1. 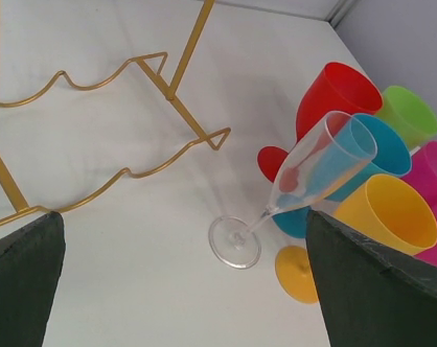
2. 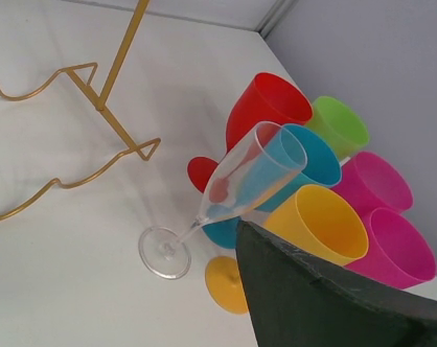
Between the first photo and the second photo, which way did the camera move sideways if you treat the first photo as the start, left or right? right
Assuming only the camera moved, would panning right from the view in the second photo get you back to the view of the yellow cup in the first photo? no
